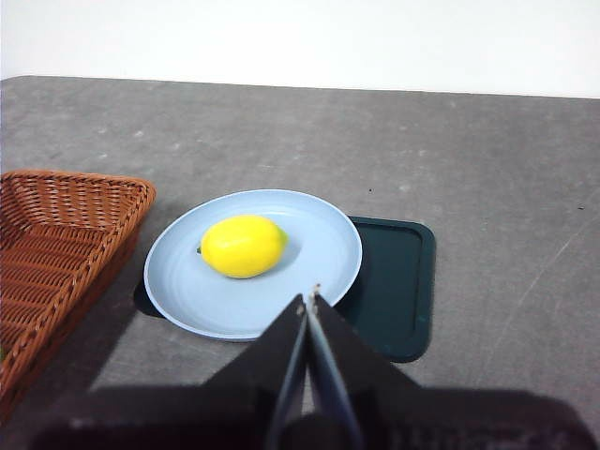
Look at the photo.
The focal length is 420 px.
How far does the camera sit from the black tray at pixel (394, 282)? Tell me briefly. Around 15.3 inches.
the yellow lemon at pixel (242, 246) how wide
Tell me briefly. Somewhere near 2.5 inches.
Camera-wise, the yellow lemon at pixel (242, 246) or the brown wicker basket at pixel (56, 235), which is closer? Tell me briefly. Closer: the yellow lemon
How far off is the light-blue plate at pixel (323, 246) from whoever took this picture? Tell me briefly. Depth: 16.5 inches.
